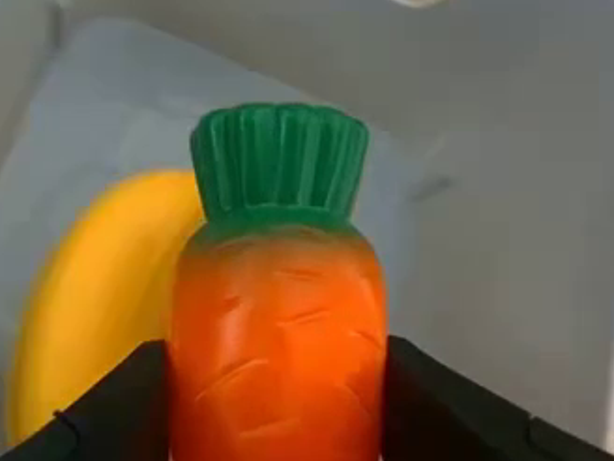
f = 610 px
pixel of the banana	x=79, y=297
estimated depth of the orange carrot @ x=277, y=371	8.0 centimeters
